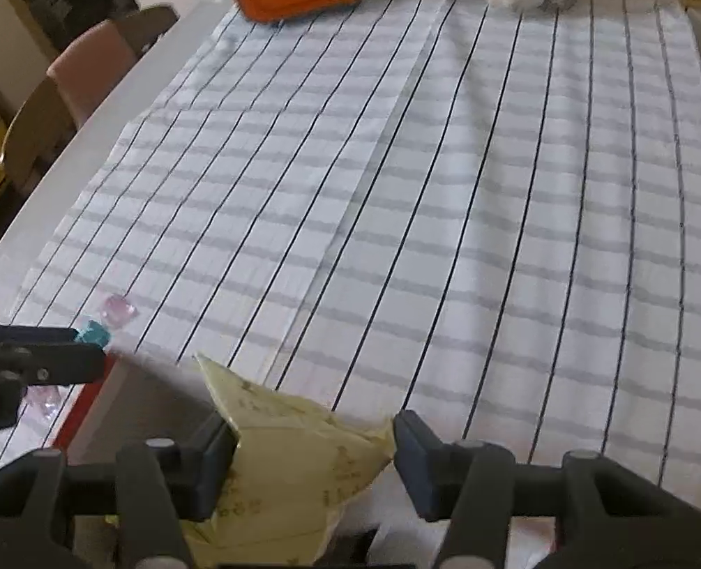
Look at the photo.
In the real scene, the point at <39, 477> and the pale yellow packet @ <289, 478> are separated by 0.07 m, point to point.
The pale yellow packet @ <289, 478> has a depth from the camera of 0.12 m.
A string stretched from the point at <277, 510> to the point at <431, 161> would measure 0.40 m.
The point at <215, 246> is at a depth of 0.47 m.
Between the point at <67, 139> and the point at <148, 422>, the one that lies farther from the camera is the point at <67, 139>.
